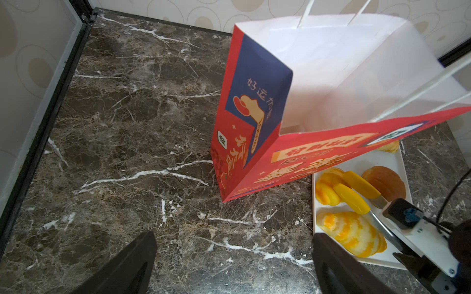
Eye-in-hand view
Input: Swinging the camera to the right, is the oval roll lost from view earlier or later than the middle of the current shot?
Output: Later
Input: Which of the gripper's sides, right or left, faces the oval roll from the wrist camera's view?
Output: Right
